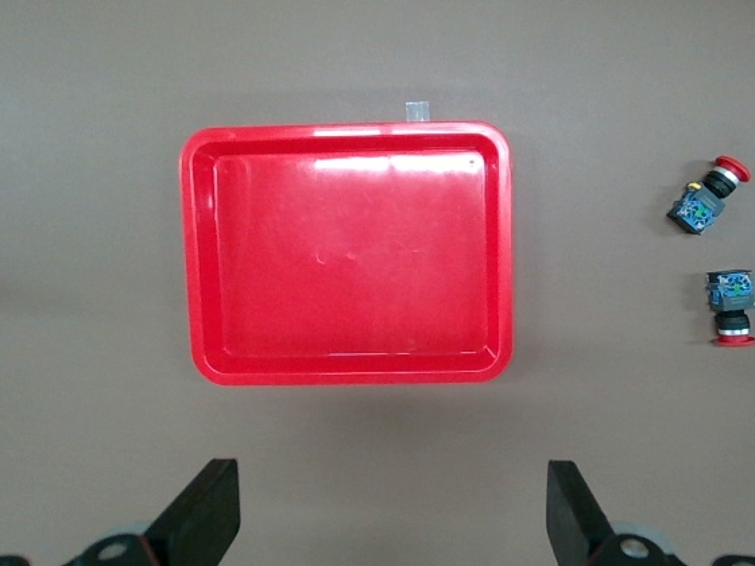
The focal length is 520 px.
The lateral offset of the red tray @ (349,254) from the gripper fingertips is 73mm to the left.
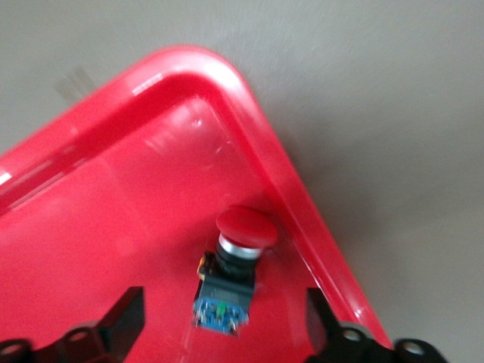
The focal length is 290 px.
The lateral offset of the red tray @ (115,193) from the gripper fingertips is 76mm to the left.
